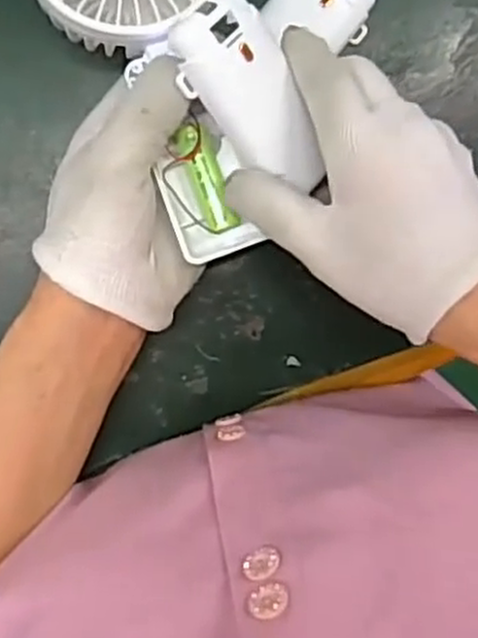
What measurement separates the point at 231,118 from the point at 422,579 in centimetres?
18.4

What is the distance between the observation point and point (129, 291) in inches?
12.38

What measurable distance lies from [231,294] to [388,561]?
0.153 metres

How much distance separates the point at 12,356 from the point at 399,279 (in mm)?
159

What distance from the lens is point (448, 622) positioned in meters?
0.255

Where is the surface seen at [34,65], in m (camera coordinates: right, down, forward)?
(-0.098, -0.122, 0.353)

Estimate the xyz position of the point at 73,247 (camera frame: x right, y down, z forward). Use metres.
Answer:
(-0.066, -0.029, 0.302)

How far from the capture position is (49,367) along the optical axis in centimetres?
31.4

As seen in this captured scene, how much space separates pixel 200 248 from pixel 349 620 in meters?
0.159

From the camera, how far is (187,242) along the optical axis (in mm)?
338

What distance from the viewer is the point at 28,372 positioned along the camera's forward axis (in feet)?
1.031

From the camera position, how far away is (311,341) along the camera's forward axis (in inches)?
15.37

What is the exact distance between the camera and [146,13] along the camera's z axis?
31.2cm

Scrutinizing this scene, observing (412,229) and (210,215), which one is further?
(210,215)

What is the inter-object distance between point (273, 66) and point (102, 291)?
118 mm

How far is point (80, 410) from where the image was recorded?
33.1cm

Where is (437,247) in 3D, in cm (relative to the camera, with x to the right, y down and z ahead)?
(7.4, -2.8, 28.6)

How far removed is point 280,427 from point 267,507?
0.058m

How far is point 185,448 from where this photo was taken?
13.46 inches
